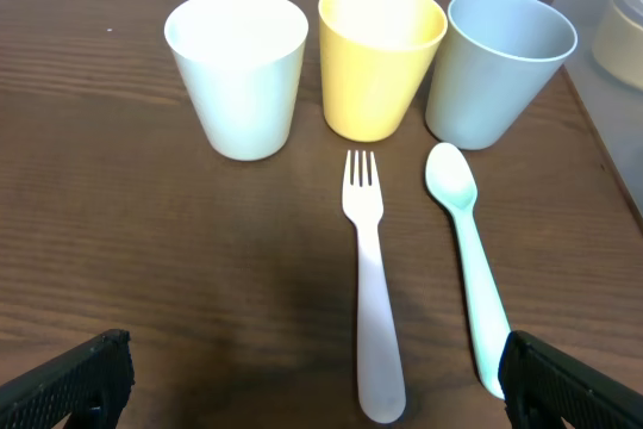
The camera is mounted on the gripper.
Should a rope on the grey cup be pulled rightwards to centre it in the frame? No
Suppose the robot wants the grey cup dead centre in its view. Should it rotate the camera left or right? Right
